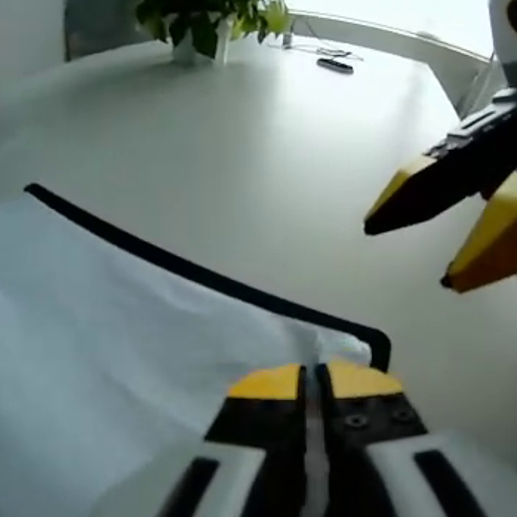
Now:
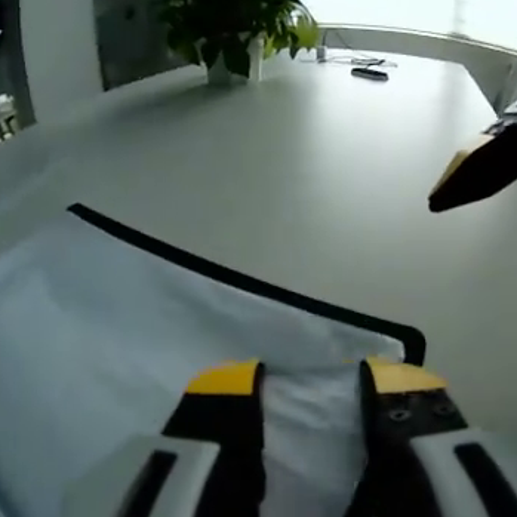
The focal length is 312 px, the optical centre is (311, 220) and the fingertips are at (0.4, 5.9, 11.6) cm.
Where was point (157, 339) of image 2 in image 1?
[116, 332]
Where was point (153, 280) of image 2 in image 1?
[107, 271]
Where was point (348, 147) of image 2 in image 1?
[307, 141]
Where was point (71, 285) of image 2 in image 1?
[29, 271]
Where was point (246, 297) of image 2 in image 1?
[202, 291]
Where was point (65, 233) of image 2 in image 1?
[22, 214]
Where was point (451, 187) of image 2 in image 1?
[387, 211]
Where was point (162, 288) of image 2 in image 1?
[116, 279]
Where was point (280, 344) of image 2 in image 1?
[239, 341]
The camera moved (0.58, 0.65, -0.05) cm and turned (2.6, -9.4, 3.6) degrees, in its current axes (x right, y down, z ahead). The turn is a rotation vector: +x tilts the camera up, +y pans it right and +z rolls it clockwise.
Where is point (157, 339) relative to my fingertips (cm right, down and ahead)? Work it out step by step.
In image 1: (116, 332)
Lens distortion: too large to triangulate
Depth by eye ≈ 12.8 cm
Right of the camera ≈ -7.3 cm
Down from the camera ≈ 5.7 cm
Offset = (right, down, depth) − fingertips = (-7.3, 5.7, 12.8) − (0.4, 5.9, 11.6) = (-7.7, -0.2, 1.2) cm
Would the fingertips close on that exact spot? no
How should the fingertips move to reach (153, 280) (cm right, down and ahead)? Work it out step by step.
In image 1: (107, 271)
Lens distortion: too large to triangulate
Depth by eye ≈ 16.1 cm
Right of the camera ≈ -9.1 cm
Down from the camera ≈ 3.5 cm
Offset = (right, down, depth) − fingertips = (-9.1, 3.5, 16.1) − (0.4, 5.9, 11.6) = (-9.5, -2.4, 4.5) cm
Would the fingertips close on that exact spot? no
